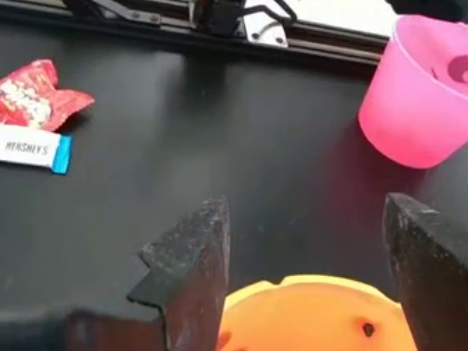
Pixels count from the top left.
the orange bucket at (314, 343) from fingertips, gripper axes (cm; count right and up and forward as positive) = [1.8, -13.1, 9.7]
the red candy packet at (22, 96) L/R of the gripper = left
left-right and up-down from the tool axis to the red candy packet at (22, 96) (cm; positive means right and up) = [-21.5, -4.0]
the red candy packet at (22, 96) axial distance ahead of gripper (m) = 0.280
